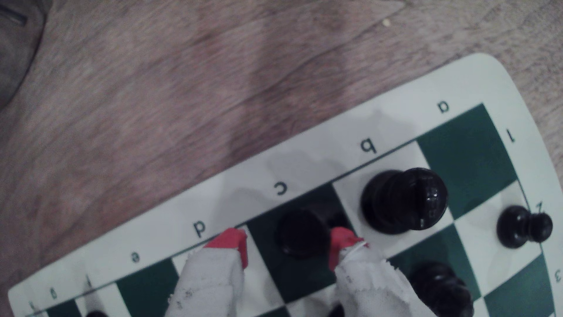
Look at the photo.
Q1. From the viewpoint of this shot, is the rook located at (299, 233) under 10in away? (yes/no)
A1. Yes

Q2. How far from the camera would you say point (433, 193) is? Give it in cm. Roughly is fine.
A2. 8cm

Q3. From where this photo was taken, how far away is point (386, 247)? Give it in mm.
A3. 134mm

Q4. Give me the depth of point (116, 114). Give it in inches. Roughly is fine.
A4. 6in

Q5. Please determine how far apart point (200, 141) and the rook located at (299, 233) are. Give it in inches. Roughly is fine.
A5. 2in

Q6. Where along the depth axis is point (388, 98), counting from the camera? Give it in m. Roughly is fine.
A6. 0.14m

